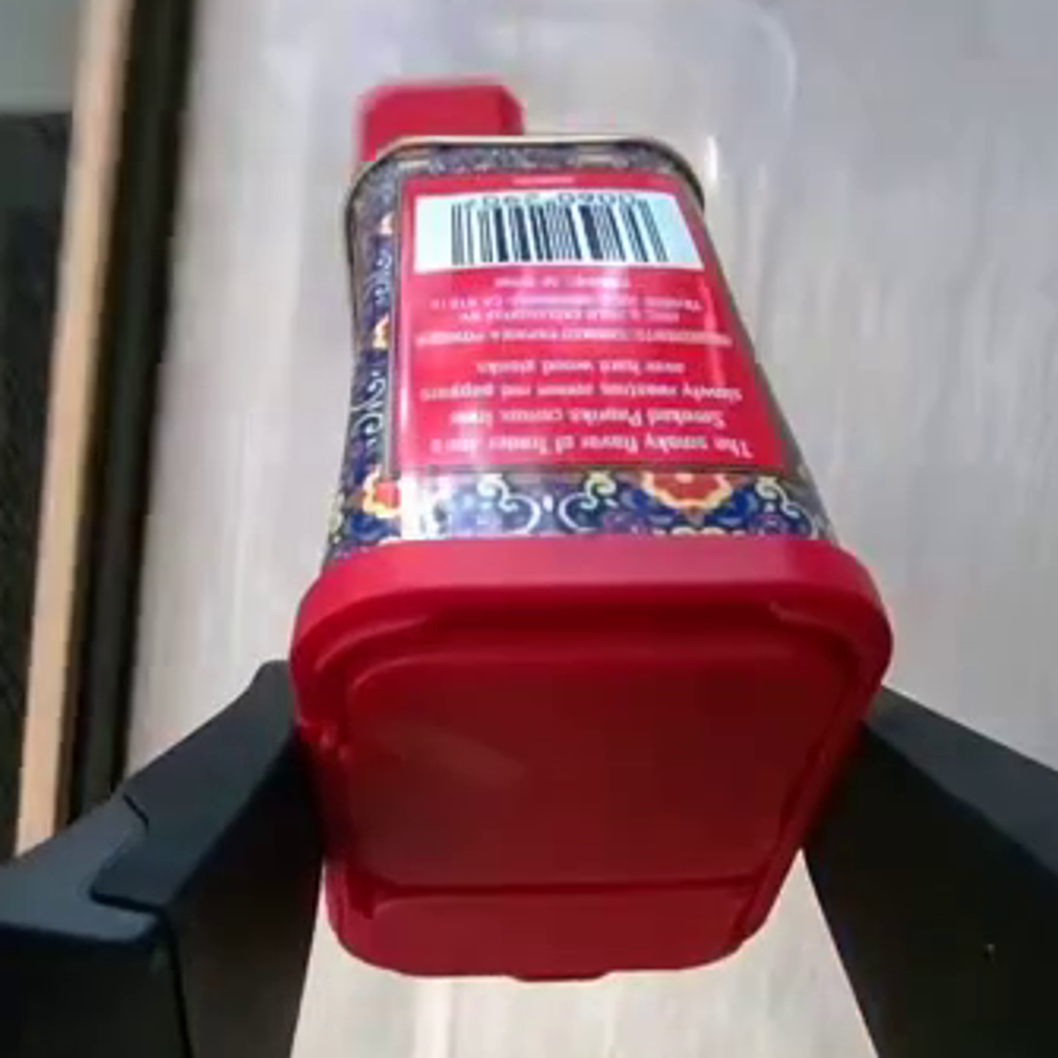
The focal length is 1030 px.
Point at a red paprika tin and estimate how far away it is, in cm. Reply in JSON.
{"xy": [570, 592], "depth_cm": 6.9}
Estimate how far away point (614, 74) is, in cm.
35.8
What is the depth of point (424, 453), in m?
0.08
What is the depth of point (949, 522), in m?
0.34
